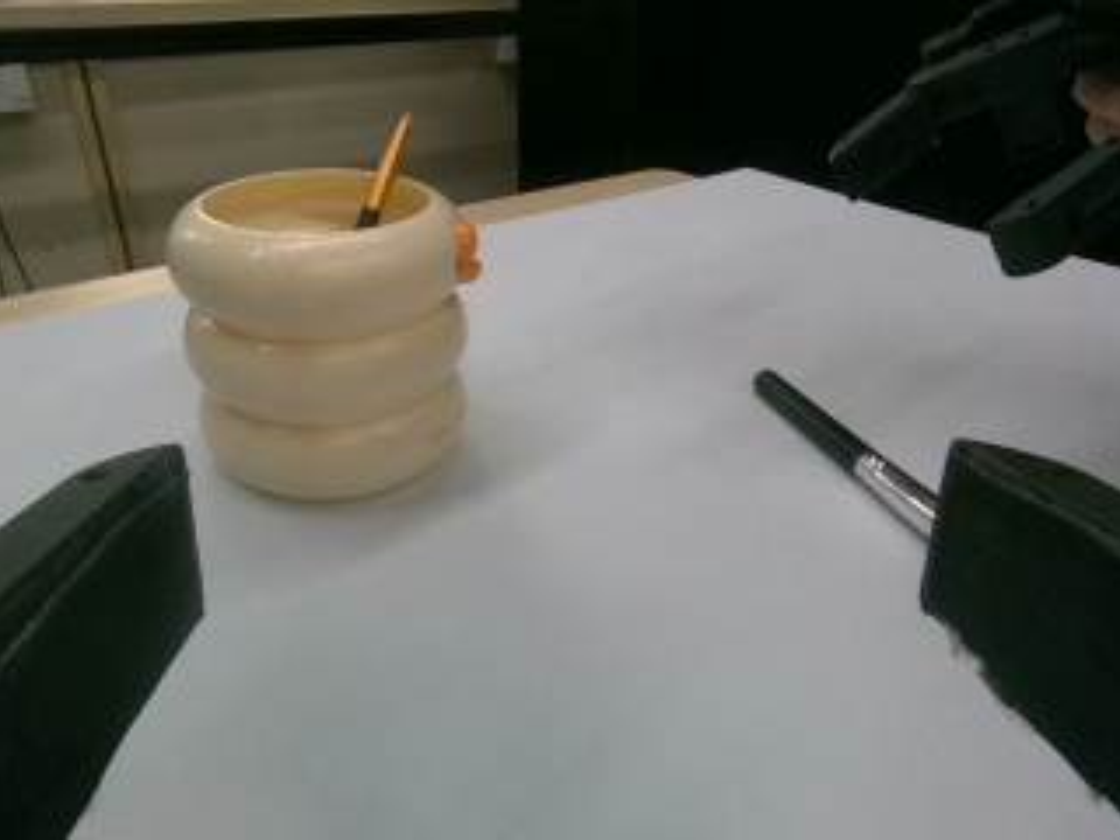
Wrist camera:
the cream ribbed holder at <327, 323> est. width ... 9.6cm
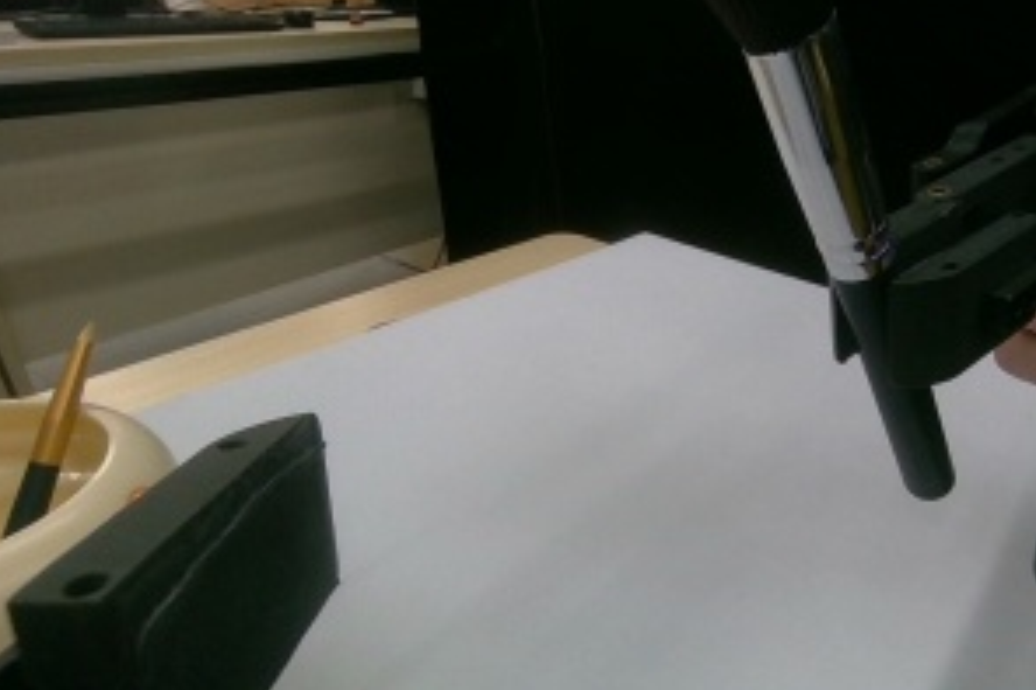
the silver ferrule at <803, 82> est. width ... 1.3cm
